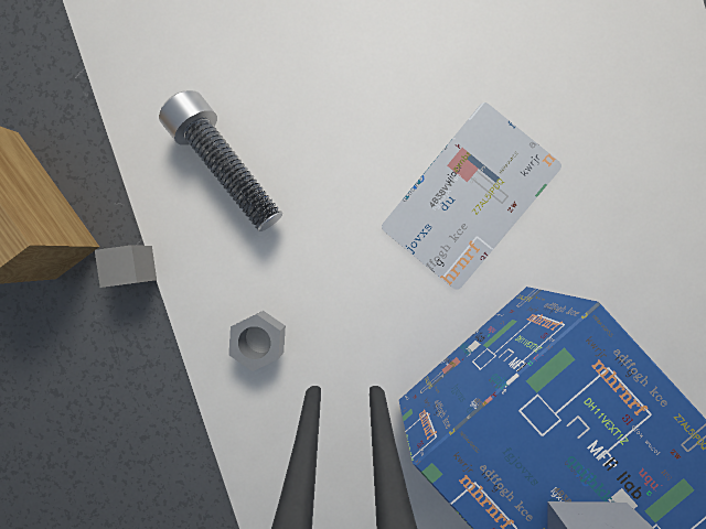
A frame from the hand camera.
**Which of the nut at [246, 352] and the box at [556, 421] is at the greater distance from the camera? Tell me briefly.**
The nut is the farther one.

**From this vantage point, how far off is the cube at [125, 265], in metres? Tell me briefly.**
Its depth is about 0.197 metres.

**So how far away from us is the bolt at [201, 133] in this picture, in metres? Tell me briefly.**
Depth: 0.195 metres.

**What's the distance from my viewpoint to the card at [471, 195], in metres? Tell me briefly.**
About 0.209 metres from the camera.

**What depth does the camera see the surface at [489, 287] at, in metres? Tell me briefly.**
Depth: 0.211 metres.

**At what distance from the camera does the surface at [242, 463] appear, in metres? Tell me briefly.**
Its depth is about 0.218 metres.

